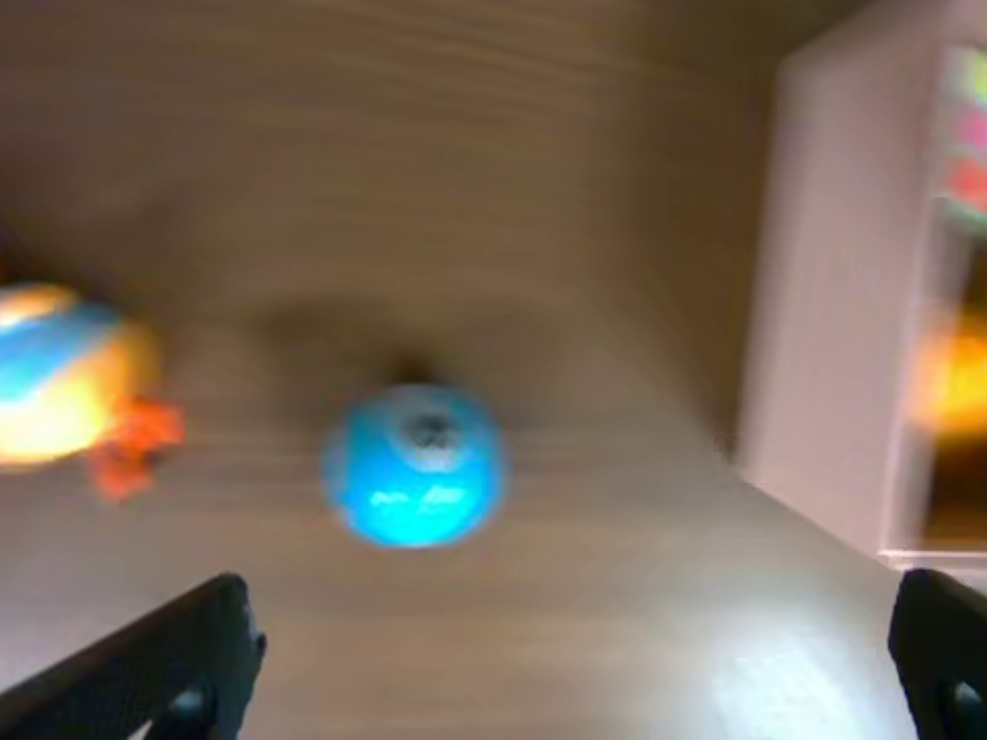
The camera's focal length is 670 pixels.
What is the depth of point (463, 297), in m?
0.276
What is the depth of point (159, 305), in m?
0.251
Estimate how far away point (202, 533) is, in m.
0.264
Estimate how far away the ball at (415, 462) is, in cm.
23.0
